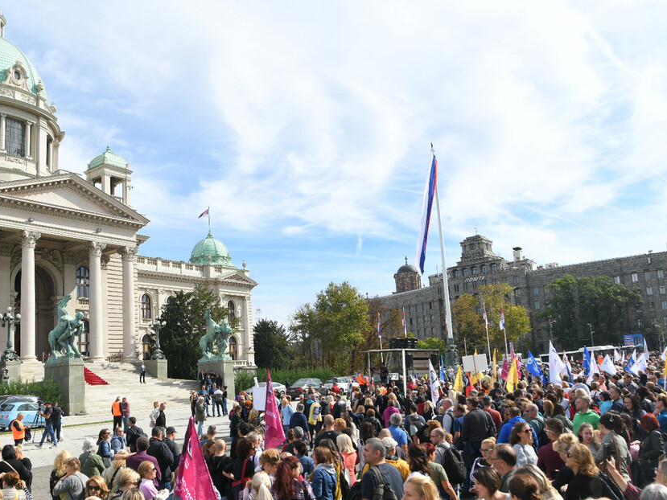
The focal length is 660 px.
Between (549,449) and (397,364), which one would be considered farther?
(397,364)

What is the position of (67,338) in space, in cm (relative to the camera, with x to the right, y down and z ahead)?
(-1304, 433, 3196)

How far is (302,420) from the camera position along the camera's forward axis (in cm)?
1434

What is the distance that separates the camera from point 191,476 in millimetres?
7336

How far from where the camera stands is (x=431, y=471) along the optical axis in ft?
25.8

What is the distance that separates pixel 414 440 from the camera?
9929 millimetres

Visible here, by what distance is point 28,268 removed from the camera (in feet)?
138

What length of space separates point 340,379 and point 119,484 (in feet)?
121

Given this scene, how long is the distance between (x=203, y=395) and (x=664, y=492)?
2453 cm

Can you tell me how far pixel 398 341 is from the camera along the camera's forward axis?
3845 centimetres

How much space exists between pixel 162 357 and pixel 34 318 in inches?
371

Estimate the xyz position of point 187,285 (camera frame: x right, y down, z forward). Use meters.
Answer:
(-14.95, 3.66, 66.91)

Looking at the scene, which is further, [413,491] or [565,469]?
[565,469]

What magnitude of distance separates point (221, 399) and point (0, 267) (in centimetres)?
2385

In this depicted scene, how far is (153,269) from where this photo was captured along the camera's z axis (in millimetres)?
64167

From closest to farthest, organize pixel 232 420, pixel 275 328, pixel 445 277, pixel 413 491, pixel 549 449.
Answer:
pixel 413 491 < pixel 549 449 < pixel 232 420 < pixel 445 277 < pixel 275 328

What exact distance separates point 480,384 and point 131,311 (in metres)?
32.9

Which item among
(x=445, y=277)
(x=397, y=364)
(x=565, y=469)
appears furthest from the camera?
(x=397, y=364)

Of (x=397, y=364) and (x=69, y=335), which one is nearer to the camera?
(x=69, y=335)

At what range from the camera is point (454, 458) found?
8835mm

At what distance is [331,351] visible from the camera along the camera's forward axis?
65553mm

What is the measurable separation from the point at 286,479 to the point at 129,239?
44.5 meters

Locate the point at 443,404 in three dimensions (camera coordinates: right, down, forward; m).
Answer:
(2.17, 3.06, 13.17)
